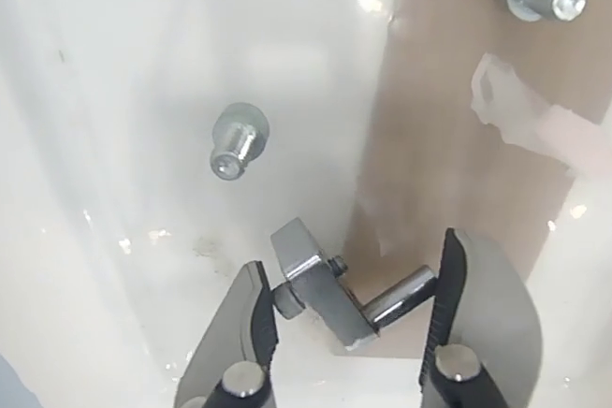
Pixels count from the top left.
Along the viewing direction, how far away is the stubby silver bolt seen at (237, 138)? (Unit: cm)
approx. 10.6 cm
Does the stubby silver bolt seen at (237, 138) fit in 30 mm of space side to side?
yes
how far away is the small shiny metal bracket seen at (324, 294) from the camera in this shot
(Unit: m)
approx. 0.122 m
